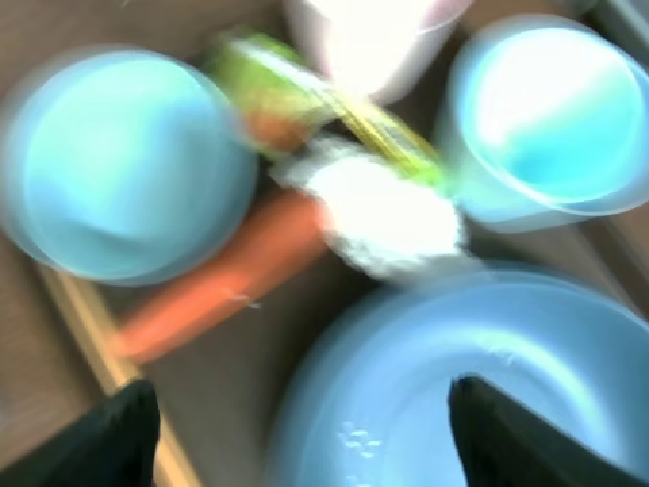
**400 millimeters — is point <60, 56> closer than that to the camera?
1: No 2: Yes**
2

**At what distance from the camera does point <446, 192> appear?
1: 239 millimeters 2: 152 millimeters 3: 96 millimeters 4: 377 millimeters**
1

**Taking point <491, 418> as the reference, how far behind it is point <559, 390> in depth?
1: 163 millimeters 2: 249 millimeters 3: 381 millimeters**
1

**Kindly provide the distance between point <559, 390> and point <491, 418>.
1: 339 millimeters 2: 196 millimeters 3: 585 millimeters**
2

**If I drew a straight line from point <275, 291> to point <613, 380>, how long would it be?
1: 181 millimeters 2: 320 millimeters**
1

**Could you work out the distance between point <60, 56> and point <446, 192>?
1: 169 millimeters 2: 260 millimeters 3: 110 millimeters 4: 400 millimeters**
2

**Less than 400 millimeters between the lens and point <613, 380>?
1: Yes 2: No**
1

